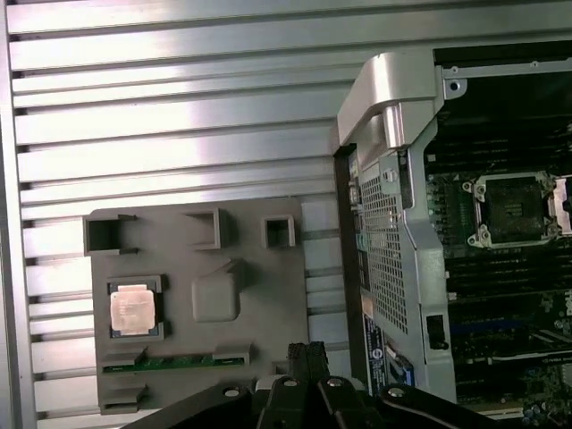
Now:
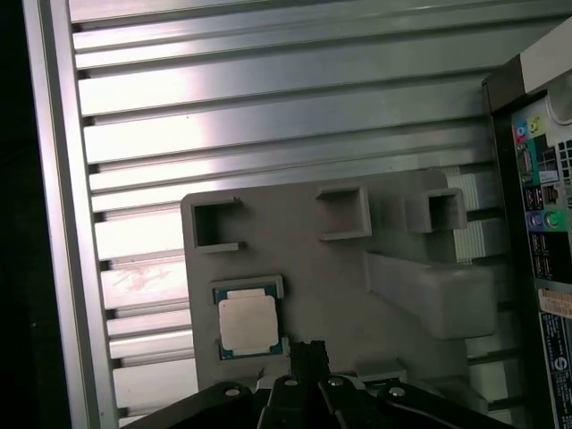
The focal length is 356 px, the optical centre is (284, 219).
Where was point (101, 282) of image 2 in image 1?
[26, 275]
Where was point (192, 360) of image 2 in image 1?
[92, 338]
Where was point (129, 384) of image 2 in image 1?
[43, 355]
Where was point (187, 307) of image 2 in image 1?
[91, 297]
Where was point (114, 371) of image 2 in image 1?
[33, 344]
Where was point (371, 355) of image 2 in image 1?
[231, 340]
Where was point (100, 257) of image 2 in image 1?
[26, 256]
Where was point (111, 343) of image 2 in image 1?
[31, 323]
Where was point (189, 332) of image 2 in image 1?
[92, 316]
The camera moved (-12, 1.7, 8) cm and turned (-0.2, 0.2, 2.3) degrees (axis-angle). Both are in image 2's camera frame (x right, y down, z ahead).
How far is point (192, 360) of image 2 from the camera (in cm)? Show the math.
Match in image 1: (92, 338)
Lens distortion: small
Without the rotation = (92, 338) rotated by (0.2, -0.2, -2.3) degrees = (96, 344)
Shift in x = 96 - 192 = -96 px
Pixels from centre = 96 - 284 = -188 px
Depth = (focal length * move right - pixels from centre * move ahead) / shift = (356 * (-12) - (-188) * 8) / (-96) = (-4272 - (-1504)) / (-96) = -2768 / (-96) = 28.8 cm
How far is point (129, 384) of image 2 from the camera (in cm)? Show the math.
Match in image 1: (43, 355)
Lens distortion: small
Without the rotation = (43, 355) rotated by (0.2, -0.2, -2.3) degrees = (47, 363)
Shift in x = 47 - 129 = -82 px
Pixels from centre = 47 - 284 = -237 px
Depth = (focal length * move right - pixels from centre * move ahead) / shift = (356 * (-12) - (-237) * 8) / (-82) = (-4272 - (-1896)) / (-82) = -2376 / (-82) = 29.0 cm
